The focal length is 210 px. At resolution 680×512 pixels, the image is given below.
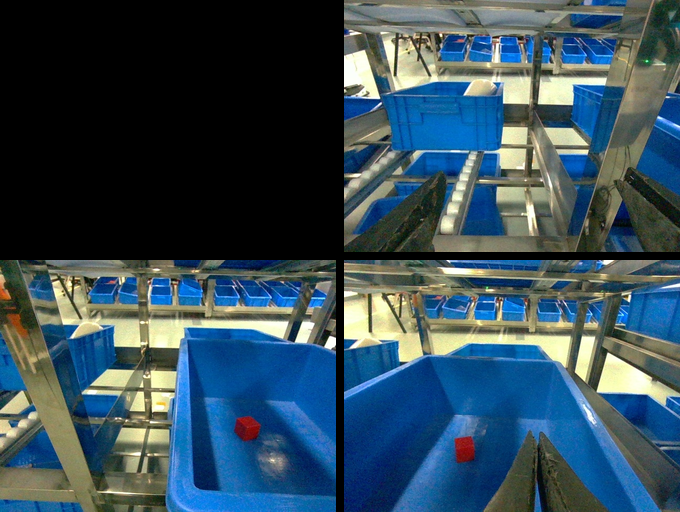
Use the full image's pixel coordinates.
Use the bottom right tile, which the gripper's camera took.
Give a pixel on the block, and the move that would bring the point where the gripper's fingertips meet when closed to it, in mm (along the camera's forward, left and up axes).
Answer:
[464,448], offset (310, 110, -88)

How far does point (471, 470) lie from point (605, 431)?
274 millimetres

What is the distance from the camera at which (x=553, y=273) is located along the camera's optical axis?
0.385m

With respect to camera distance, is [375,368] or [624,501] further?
[375,368]

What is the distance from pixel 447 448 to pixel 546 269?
0.414 meters

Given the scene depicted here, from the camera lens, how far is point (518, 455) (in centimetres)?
8.1

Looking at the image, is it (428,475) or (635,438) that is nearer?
(428,475)

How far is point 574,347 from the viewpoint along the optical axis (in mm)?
906

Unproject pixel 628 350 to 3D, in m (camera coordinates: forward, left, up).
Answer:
(0.676, -0.359, 0.135)

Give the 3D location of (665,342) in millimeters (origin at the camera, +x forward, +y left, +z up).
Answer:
(565, -401, 134)

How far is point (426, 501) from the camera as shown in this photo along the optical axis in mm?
339

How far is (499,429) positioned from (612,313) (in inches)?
24.88

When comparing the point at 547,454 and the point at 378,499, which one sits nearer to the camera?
the point at 547,454

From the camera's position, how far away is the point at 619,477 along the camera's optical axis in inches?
6.84

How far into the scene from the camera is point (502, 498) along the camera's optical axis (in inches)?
2.47

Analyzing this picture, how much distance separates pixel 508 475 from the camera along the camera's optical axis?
0.072 m

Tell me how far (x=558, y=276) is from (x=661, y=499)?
432 millimetres

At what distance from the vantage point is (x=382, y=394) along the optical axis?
36.7cm
